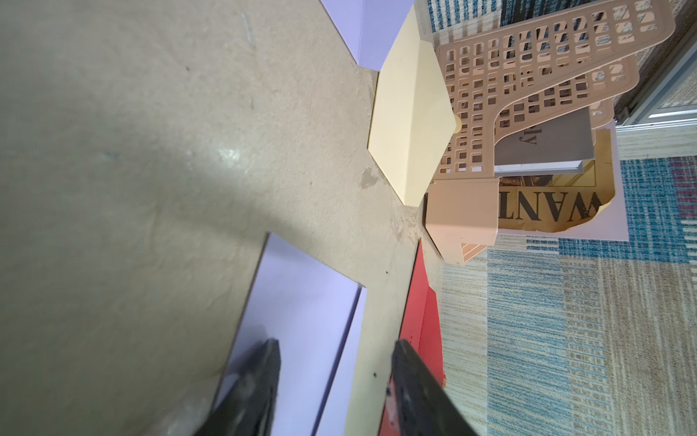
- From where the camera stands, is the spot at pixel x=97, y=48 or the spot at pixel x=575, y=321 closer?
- The spot at pixel x=97, y=48 is closer to the camera.
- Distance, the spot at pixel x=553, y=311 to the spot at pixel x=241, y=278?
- Approximately 71.6cm.
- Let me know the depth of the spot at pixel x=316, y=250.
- About 12.0cm.
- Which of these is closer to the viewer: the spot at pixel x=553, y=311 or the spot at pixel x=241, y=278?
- The spot at pixel x=241, y=278 is nearer the lens.
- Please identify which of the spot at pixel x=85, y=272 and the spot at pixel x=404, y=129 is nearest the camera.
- The spot at pixel x=85, y=272 is closest.
